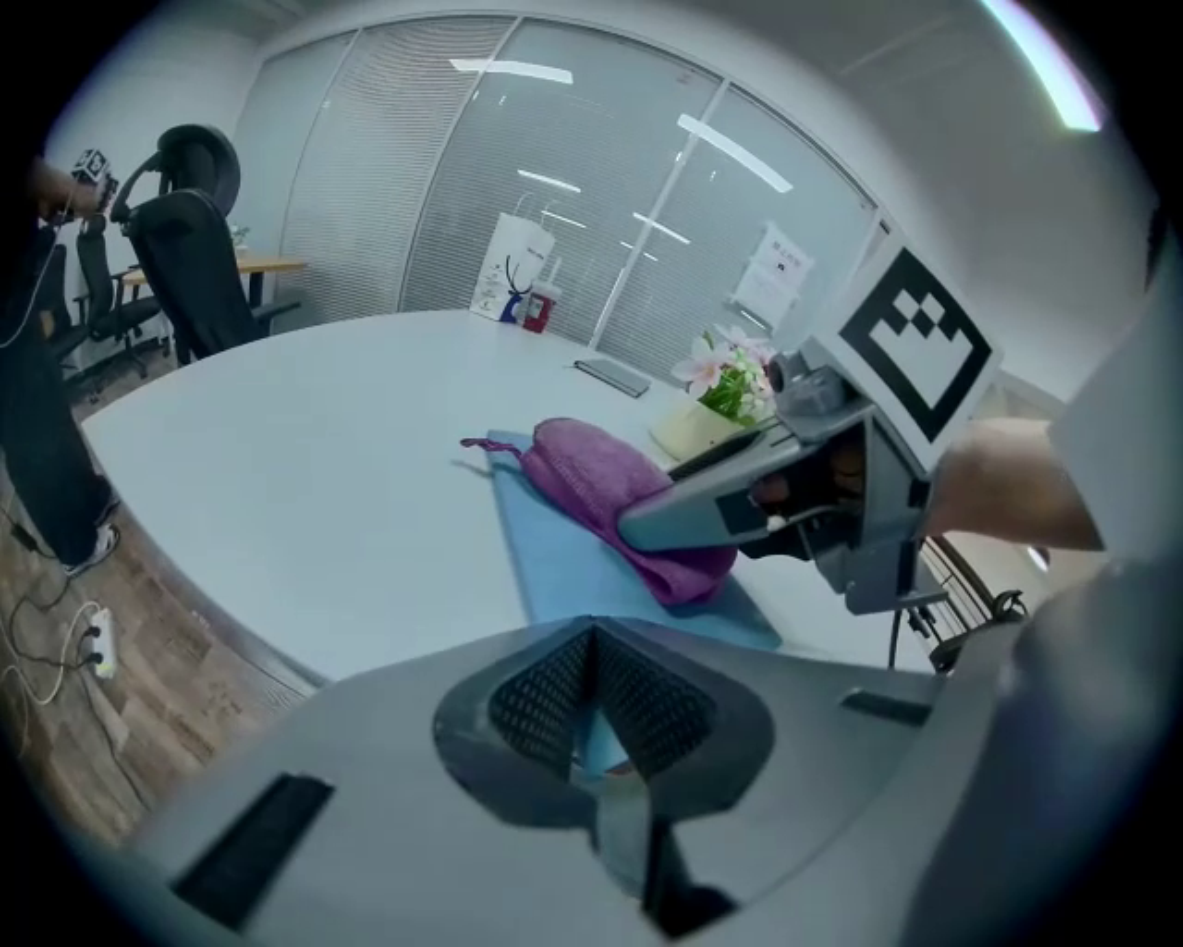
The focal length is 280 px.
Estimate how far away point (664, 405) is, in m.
0.604
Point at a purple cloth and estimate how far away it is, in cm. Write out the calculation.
Pixel: (577, 465)
Edges: (583, 524), (639, 453)
Apparent size = sqrt((639 - 583)^2 + (524 - 453)^2) = 90 px
Physical size ≈ 5.4 cm
Depth = focal length * physical size / apparent size = 280 * 5.4 / 90 = 16.8 cm
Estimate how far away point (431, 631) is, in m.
0.091
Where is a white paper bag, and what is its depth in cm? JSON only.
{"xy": [520, 241], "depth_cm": 59.2}
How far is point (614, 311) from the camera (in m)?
1.271
